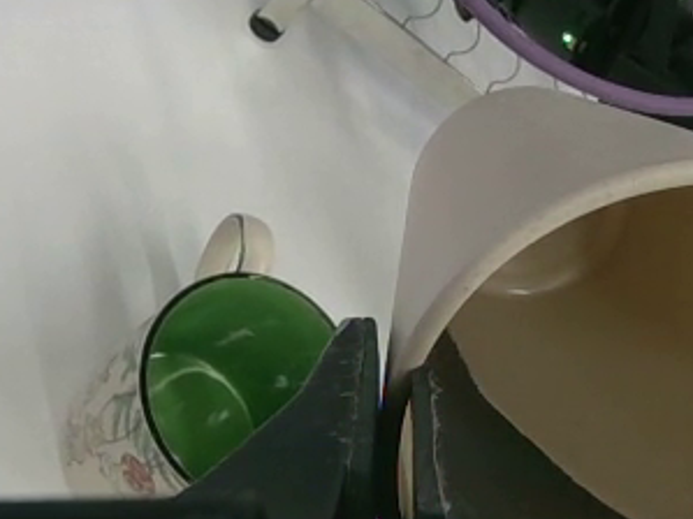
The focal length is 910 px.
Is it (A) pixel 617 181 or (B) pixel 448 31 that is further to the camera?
(B) pixel 448 31

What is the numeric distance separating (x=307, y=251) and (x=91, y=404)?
190 mm

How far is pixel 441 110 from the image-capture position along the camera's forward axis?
66.8 cm

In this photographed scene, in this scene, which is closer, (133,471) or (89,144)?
(133,471)

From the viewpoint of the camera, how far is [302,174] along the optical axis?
57.6cm

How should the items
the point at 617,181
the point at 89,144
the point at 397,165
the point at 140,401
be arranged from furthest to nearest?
1. the point at 397,165
2. the point at 89,144
3. the point at 140,401
4. the point at 617,181

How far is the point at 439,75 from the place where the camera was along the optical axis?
0.585 meters

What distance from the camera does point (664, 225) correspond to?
0.190 meters

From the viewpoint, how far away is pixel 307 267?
1.805 ft

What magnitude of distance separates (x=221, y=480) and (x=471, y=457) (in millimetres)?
24

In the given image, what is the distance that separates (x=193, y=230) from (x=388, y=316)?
13.4cm

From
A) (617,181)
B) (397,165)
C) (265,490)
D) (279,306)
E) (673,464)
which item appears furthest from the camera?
(397,165)

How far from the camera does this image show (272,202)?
0.556 metres

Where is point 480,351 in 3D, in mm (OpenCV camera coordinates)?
(30, 20, 200)

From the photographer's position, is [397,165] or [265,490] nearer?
[265,490]

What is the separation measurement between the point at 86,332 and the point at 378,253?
0.648 ft

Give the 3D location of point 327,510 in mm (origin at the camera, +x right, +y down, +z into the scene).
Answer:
(-1, 20, 75)

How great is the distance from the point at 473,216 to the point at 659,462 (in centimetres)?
7.5

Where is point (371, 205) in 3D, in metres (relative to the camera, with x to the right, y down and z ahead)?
(0.017, -0.036, 0.597)

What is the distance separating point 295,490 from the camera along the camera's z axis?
81 millimetres

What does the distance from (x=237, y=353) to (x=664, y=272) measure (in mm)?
294

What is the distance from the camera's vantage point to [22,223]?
46.7cm

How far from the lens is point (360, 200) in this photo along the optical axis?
1.947ft
